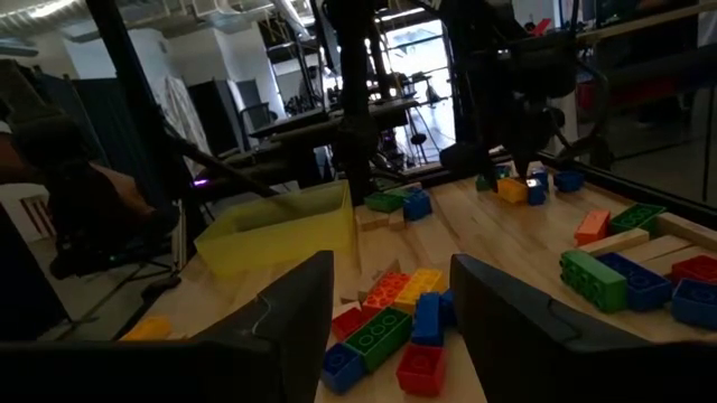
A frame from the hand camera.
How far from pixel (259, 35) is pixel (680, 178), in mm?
Approx. 4514 millimeters

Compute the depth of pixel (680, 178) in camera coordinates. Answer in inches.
Approx. 92 inches

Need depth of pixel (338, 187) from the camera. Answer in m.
Approx. 0.74 meters

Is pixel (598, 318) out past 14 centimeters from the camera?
Yes

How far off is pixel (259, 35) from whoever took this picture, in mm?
Approx. 4604 millimeters

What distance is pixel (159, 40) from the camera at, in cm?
Approx. 444 centimeters

